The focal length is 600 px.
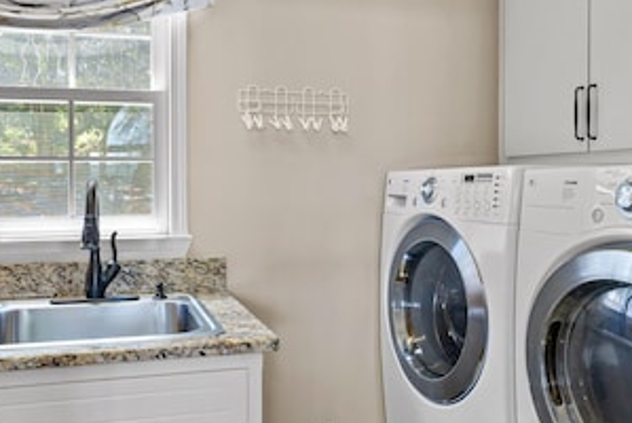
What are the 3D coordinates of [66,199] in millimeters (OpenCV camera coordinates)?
(-827, -39, 1891)

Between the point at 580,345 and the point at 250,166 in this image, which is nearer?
the point at 580,345

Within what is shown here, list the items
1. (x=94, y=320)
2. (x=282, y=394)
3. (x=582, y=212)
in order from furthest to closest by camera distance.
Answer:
(x=282, y=394), (x=94, y=320), (x=582, y=212)

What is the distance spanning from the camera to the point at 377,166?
2175 millimetres

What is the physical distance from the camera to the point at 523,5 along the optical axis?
2140 mm

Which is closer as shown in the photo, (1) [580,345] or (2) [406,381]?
(1) [580,345]

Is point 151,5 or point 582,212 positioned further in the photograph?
point 151,5

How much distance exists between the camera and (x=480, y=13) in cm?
229

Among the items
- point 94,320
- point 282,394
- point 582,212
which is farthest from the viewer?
point 282,394

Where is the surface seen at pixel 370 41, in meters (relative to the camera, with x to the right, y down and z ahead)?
(0.18, -0.60, 2.15)

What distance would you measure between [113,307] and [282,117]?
84 centimetres

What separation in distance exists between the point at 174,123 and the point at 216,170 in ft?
0.68

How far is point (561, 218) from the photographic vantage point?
1374 mm

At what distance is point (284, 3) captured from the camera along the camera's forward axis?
6.65 feet

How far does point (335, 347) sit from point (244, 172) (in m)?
0.69

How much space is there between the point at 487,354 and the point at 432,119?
3.12 feet

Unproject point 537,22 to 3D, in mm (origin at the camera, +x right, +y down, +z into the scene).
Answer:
(715, -628, 2073)

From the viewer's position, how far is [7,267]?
5.78 feet

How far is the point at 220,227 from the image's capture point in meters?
2.00

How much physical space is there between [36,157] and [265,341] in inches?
39.3

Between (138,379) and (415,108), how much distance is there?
1.37 metres

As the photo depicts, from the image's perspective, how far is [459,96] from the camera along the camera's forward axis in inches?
89.6

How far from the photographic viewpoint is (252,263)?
204 centimetres
